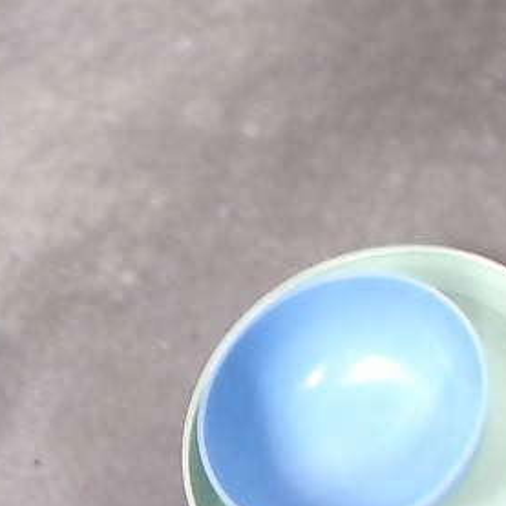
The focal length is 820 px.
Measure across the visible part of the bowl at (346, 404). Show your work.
Actual size ~ 13.1 cm
Edges: (201, 409), (484, 409)
Apparent size = 484 - 201 = 283 px
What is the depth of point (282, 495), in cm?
39.1
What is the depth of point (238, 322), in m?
0.490
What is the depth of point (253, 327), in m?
0.413
